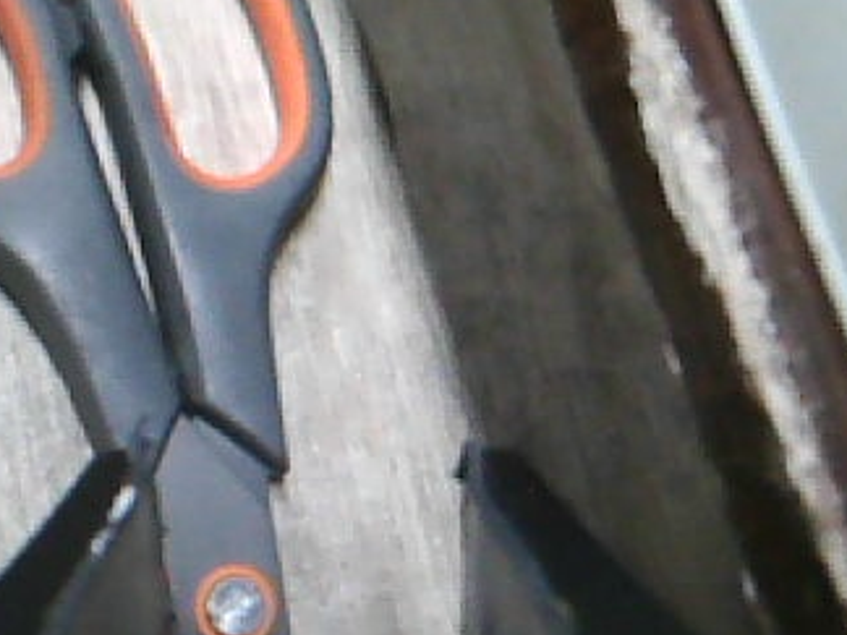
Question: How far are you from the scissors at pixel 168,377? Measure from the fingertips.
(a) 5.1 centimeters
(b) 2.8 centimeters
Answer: (a) 5.1 centimeters

